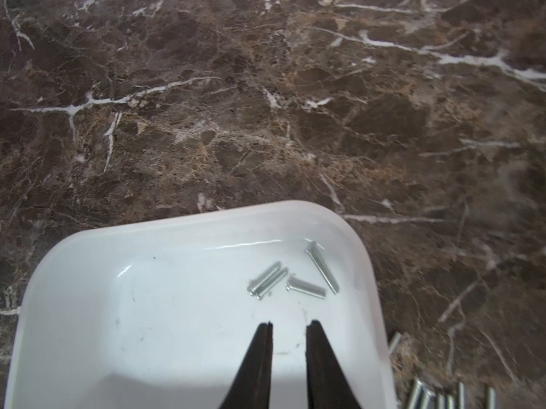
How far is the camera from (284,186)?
0.742ft

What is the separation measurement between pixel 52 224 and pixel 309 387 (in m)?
0.325

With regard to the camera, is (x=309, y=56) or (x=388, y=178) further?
(x=309, y=56)

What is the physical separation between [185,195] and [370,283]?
0.637 feet

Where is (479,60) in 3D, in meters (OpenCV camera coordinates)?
(0.202, -0.132, 0.214)

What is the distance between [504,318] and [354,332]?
11.4 cm

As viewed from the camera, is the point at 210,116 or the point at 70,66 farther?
the point at 70,66

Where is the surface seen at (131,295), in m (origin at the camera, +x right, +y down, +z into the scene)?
(-0.136, 0.082, 0.231)

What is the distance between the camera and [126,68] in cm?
30.3

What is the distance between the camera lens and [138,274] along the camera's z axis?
0.235 meters

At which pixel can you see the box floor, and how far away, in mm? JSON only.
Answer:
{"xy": [173, 335], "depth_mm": 214}

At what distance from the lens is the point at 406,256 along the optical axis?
19.0 centimetres

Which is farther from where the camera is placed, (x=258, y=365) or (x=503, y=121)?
(x=503, y=121)

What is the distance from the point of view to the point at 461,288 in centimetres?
17.7

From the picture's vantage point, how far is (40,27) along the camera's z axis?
353 millimetres

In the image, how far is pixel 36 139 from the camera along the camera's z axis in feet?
1.003

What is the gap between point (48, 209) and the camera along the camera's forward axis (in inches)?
10.96

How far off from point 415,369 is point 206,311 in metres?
0.178
